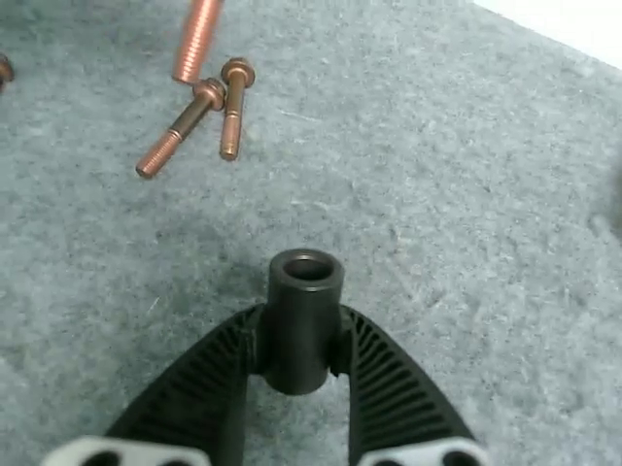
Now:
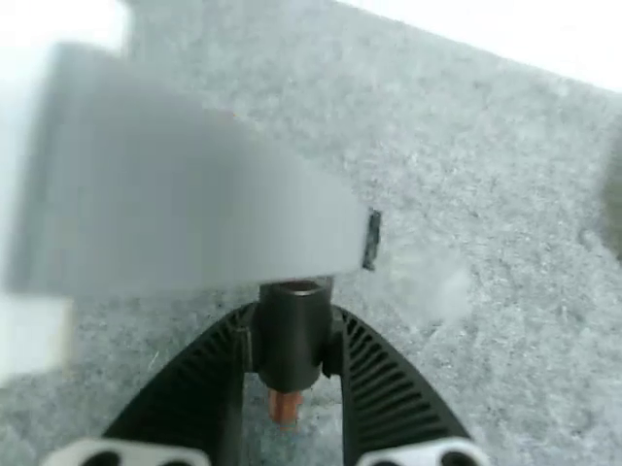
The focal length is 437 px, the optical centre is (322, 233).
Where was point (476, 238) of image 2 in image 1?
[486, 213]
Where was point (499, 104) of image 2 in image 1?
[521, 78]
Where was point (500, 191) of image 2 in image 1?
[514, 168]
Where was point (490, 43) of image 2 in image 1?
[518, 13]
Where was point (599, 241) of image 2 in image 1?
[607, 227]
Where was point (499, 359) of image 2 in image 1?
[497, 335]
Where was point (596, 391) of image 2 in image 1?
[588, 374]
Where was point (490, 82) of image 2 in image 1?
[514, 54]
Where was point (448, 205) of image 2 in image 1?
[461, 177]
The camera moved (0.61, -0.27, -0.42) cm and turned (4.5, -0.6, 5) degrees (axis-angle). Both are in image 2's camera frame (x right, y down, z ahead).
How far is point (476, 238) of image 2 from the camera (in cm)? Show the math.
Match in image 1: (486, 213)
Lens distortion: small
With the camera's turn undone = (486, 213) rotated by (-4.5, 0.6, -5) degrees = (490, 233)
Parallax in x = 490 - 476 = 14 px
Pixels from centre = 490 - 322 = 168 px
Depth = (focal length × move right - pixels from centre × move ahead) / parallax = (437 × 0.61 - 168 × (-0.42)) / 14 = (266.57 - (-70.56)) / 14 = 337.13 / 14 = 24.1 cm
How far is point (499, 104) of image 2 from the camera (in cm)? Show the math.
Match in image 1: (521, 78)
Lens distortion: small
With the camera's turn undone = (521, 78) rotated by (-4.5, 0.6, -5) degrees = (509, 99)
Parallax in x = 509 - 499 = 10 px
Pixels from centre = 509 - 322 = 187 px
Depth = (focal length × move right - pixels from centre × move ahead) / parallax = (437 × 0.61 - 187 × (-0.42)) / 10 = (266.57 - (-78.54)) / 10 = 345.11 / 10 = 34.5 cm
